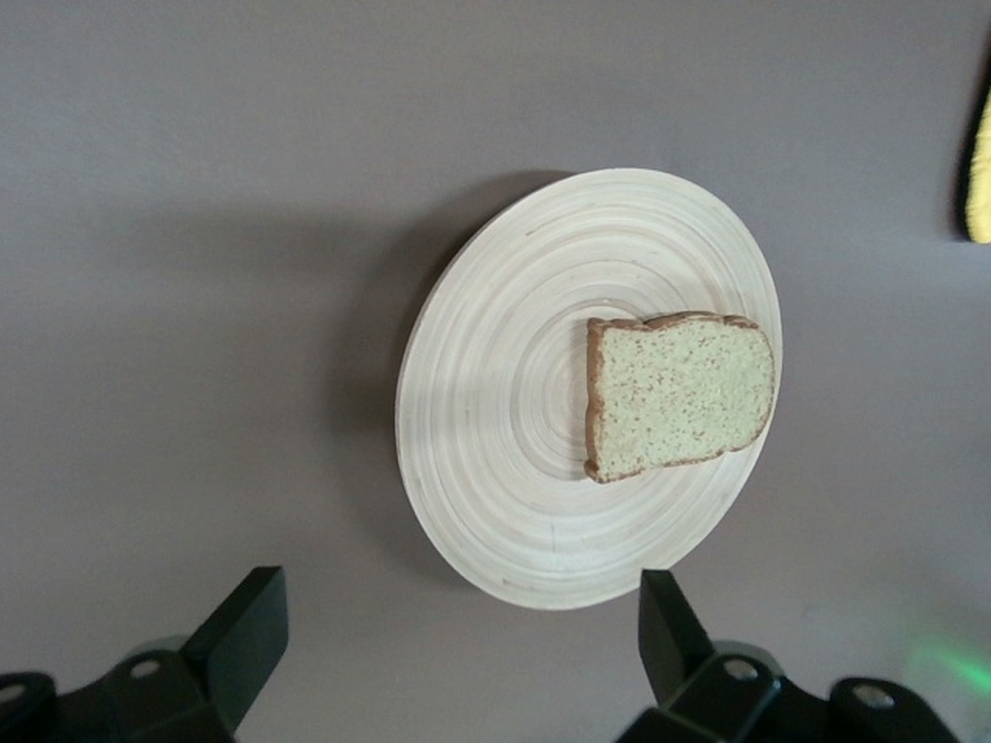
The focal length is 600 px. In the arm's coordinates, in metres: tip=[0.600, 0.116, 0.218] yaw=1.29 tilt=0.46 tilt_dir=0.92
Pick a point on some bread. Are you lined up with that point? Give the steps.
Bread: at (678, 383)
Going straight down, the gripper lands at: (326, 401)
Gap right in the image ≈ 0.243 m
Gap up in the image ≈ -0.012 m (measured parallel to the ground, though from here the point appears above the landing spot)
Image right, in the arm's axes = (cos(yaw), sin(yaw)) = (cos(1.29), sin(1.29)) = (0.277, 0.961)
Image up, in the arm's axes = (-sin(yaw), cos(yaw)) = (-0.961, 0.277)
Move = gap right × image right + gap up × image up = 0.243 × (0.277, 0.961) + (-0.012) × (-0.961, 0.277) = (0.079, 0.230) m
Goal = tip + move = (0.600, 0.116) + (0.079, 0.230) = (0.679, 0.346) m
Length of the move = √(0.079² + 0.230²) = 0.243 m
Lined up (within 0.02 m)? 0.243 ≥ 0.02, so no
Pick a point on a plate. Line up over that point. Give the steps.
Plate: at (627, 240)
Going straight down, the gripper lands at: (326, 401)
Gap right in the image ≈ 0.200 m
Gap up in the image ≈ 0.089 m
Image right, in the arm's axes = (cos(yaw), sin(yaw)) = (cos(1.29), sin(1.29)) = (0.277, 0.961)
Image up, in the arm's axes = (-sin(yaw), cos(yaw)) = (-0.961, 0.277)
Move = gap right × image right + gap up × image up = 0.200 × (0.277, 0.961) + 0.089 × (-0.961, 0.277) = (-0.030, 0.217) m
Goal = tip + move = (0.600, 0.116) + (-0.030, 0.217) = (0.570, 0.333) m
Length of the move = √((-0.030)² + 0.217²) = 0.219 m
Lined up before the move (within 0.02 m)? 0.219 ≥ 0.02, so no
